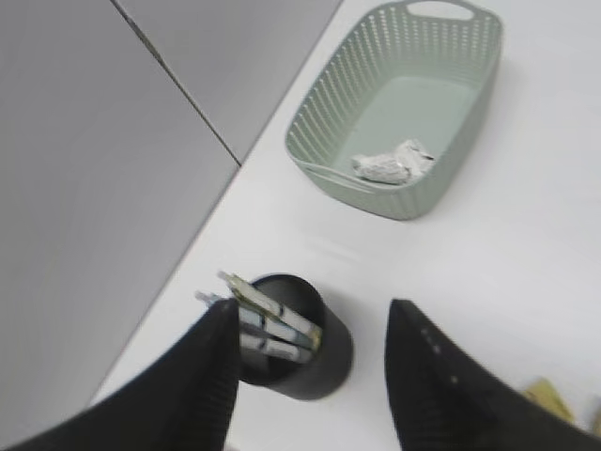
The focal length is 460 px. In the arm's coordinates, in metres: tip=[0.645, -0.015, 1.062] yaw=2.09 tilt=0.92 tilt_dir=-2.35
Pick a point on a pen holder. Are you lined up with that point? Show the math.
Pen holder: pixel (314, 380)
Where the gripper would land if it went straight down: (429, 425)
Gap right in the image ≈ -0.072 m
Gap up in the image ≈ 0.026 m
Image right, in the arm's axes = (cos(yaw), sin(yaw)) = (cos(2.09), sin(2.09)) = (-0.496, 0.868)
Image up, in the arm's axes = (-sin(yaw), cos(yaw)) = (-0.868, -0.496)
Move = gap right * image right + gap up * image up = -0.072 * (-0.496, 0.868) + 0.026 * (-0.868, -0.496) = (0.013, -0.075) m
Target = tip + move = (0.645, -0.015) + (0.013, -0.075) = (0.658, -0.090) m
Length of the move = sqrt(0.013^2 + (-0.075)^2) = 0.076 m
Lined up (within 0.02 m)? 0.076 >= 0.02, so no
